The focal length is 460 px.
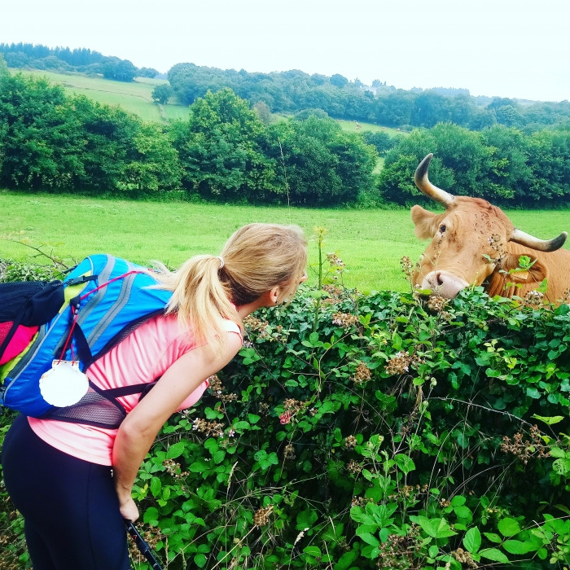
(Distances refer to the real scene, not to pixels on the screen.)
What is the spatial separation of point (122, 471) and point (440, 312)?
6.35 ft

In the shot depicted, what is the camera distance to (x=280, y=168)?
110ft

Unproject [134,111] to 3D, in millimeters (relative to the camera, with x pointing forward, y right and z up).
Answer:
(43312, -14086, 16301)

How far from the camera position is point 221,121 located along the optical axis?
1626 inches

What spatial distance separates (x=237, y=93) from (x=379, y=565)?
4406 cm

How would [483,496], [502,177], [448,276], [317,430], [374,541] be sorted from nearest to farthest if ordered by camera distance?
[374,541], [483,496], [317,430], [448,276], [502,177]

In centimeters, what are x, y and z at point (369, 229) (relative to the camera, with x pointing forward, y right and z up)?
(2178, 397, 263)

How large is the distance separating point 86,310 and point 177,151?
3863cm

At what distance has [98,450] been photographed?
5.76 ft

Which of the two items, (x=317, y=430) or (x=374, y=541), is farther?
(x=317, y=430)

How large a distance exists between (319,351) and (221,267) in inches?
49.8

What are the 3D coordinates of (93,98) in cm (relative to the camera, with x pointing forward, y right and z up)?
(4091, -1698, 1655)

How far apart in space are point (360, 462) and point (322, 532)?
0.48m

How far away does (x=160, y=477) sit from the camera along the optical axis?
2.99 metres

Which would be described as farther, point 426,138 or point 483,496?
point 426,138

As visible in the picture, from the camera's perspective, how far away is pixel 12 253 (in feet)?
30.1

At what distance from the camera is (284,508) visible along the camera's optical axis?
2.91 m

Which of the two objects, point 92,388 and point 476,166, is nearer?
point 92,388

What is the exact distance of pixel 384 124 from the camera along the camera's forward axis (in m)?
33.9

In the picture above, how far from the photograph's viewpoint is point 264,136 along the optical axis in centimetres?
3872

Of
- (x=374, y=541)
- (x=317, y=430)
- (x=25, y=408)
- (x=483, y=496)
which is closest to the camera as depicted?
(x=25, y=408)

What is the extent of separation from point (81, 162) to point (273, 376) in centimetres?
3569

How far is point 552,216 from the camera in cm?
2167
